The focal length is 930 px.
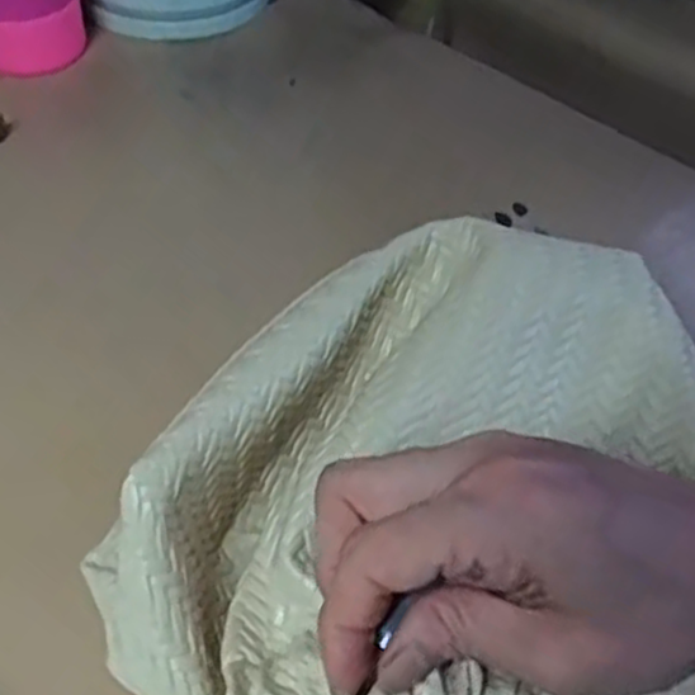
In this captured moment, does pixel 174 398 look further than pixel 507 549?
Yes

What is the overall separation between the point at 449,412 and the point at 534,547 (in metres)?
0.106

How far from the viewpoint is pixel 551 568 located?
0.236m

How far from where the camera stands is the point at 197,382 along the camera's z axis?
45.4cm

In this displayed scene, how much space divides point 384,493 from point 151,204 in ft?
1.034

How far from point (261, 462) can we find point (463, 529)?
134mm

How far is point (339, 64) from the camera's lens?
25.69 inches

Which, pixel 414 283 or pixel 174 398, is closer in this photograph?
pixel 414 283

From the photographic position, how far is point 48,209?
1.715ft

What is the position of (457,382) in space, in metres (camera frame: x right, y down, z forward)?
(0.040, 0.012, 0.340)

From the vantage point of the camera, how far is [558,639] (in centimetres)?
24.3

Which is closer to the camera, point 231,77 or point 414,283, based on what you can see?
point 414,283

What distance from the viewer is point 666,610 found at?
0.789 ft

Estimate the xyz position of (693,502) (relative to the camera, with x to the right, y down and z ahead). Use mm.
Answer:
(93, 42, 256)

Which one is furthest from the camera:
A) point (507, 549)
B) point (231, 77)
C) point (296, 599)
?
point (231, 77)

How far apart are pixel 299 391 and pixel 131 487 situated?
0.078 meters

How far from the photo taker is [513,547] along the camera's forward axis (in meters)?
0.237

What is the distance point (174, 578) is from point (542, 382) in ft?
0.507

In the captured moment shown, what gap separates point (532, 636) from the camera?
24.7cm

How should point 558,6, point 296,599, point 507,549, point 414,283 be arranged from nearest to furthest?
point 507,549, point 296,599, point 414,283, point 558,6

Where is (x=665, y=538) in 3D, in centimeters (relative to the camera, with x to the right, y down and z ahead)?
(8.1, 4.9, 24.3)

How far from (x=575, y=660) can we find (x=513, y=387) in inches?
5.02

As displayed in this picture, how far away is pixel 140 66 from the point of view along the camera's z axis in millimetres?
638
